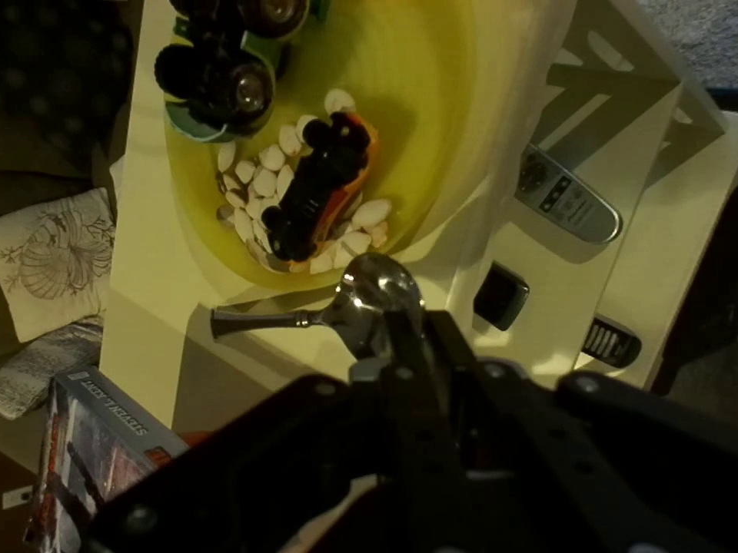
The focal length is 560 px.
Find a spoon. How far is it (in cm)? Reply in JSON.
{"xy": [378, 290], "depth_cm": 18.1}
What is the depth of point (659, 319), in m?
0.746
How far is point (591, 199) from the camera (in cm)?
50.0
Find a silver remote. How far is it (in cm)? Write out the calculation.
Pixel: (556, 194)
Edge pixels: (550, 220), (581, 180)
Apparent size = sqrt((581 - 550)**2 + (220 - 180)**2) = 51 px
Real size ~ 4.6 cm
Depth = focal length * real size / apparent size = 560 * 4.6 / 51 = 50.5 cm
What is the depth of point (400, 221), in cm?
23.9
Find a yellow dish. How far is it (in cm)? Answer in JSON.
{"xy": [389, 52], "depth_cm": 23.3}
